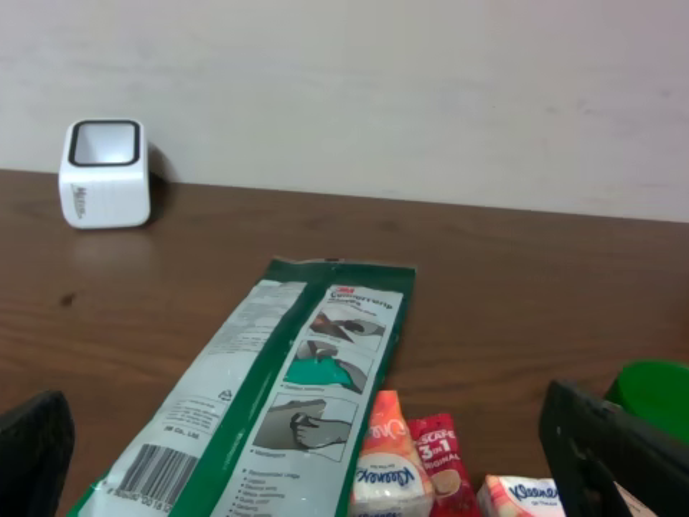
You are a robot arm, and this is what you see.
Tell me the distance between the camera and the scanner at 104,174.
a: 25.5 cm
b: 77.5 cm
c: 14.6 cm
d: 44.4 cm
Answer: d
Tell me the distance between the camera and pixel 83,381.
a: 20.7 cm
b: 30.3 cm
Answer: b
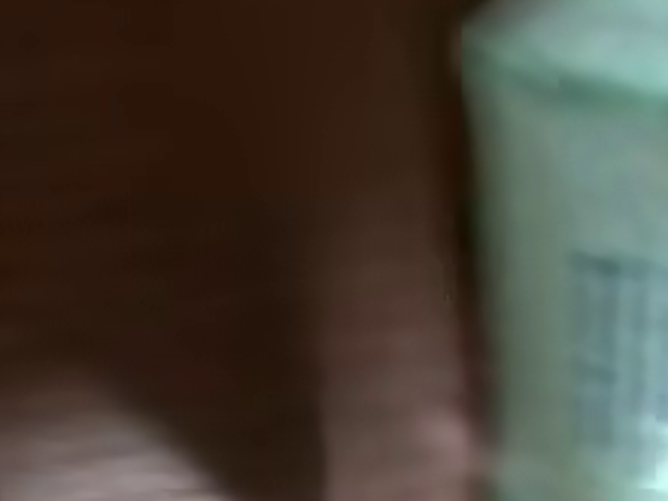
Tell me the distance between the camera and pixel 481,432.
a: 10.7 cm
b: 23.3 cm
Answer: a
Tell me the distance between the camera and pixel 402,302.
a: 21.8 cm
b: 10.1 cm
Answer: b
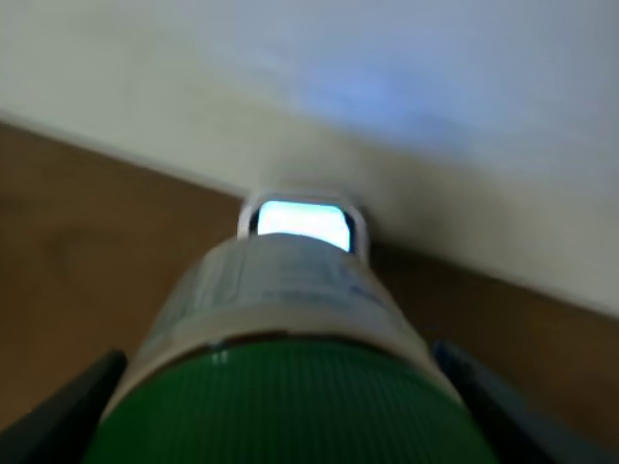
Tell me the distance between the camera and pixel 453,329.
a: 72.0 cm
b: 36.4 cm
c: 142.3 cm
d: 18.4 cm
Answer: b
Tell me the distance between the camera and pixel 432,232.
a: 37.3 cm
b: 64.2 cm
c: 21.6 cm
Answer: a
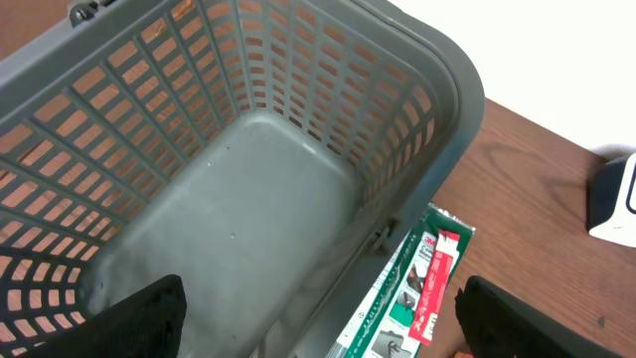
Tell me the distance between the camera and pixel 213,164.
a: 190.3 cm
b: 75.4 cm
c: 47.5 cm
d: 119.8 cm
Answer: c
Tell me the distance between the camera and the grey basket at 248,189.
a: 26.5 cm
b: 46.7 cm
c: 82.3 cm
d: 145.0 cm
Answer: b
